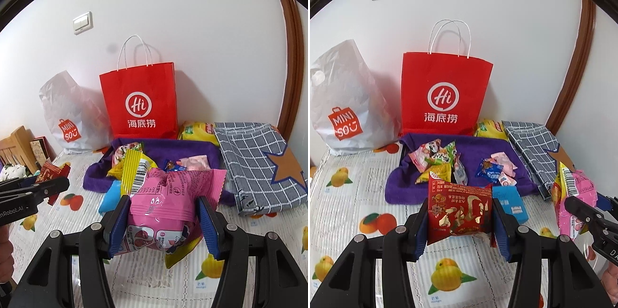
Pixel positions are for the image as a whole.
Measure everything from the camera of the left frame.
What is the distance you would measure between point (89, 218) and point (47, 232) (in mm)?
136

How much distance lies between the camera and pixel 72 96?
40.0 cm

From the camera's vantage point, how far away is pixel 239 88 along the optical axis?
0.427 meters

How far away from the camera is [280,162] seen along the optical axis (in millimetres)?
314

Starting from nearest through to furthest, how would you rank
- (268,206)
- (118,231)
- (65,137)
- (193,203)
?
(118,231), (193,203), (268,206), (65,137)

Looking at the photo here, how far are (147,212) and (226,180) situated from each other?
322 millimetres

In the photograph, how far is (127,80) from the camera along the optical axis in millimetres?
382

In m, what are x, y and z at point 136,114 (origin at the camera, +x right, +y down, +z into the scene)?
(-0.055, -0.126, 0.447)

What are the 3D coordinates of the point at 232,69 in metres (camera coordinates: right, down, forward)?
(0.266, -0.301, 0.391)

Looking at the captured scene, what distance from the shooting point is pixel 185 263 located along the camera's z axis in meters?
0.197

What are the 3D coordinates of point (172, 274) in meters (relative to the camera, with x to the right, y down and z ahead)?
(0.028, 0.203, 0.182)

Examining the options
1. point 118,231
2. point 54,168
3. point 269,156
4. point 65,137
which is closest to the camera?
point 118,231

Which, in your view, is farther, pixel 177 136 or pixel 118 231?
pixel 177 136

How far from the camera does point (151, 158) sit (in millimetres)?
451

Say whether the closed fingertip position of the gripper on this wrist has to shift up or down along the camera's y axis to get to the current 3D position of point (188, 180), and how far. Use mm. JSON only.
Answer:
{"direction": "up", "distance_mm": 22}

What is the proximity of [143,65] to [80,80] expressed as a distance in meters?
0.319

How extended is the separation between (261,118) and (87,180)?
663mm

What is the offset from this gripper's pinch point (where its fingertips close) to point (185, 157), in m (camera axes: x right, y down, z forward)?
(0.083, -0.033, 0.305)

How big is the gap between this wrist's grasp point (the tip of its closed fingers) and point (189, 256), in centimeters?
17.0

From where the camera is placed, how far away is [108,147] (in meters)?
0.544

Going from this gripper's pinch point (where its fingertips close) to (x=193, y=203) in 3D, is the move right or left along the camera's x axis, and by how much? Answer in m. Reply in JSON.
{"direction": "right", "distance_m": 0.020}

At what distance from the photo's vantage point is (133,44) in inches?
15.57

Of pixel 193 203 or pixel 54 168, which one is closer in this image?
pixel 193 203

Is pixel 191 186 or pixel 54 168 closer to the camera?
pixel 191 186

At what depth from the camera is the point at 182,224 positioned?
8.7cm

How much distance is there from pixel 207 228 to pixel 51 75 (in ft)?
2.548

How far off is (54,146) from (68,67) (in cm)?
50.1
